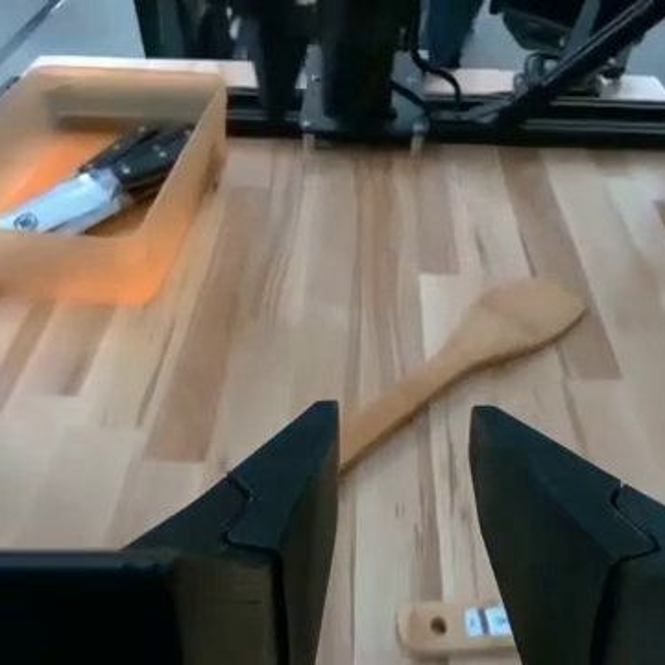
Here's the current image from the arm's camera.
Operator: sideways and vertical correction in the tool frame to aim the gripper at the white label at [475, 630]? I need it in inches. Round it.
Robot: right by 2in, down by 7in
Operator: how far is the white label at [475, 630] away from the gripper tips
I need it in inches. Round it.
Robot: 8in
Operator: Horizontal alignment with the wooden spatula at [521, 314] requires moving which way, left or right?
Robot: right
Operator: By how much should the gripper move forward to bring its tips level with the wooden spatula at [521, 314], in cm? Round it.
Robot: 32cm
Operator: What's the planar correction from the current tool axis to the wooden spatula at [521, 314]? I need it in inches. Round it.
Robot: right by 4in, down by 3in
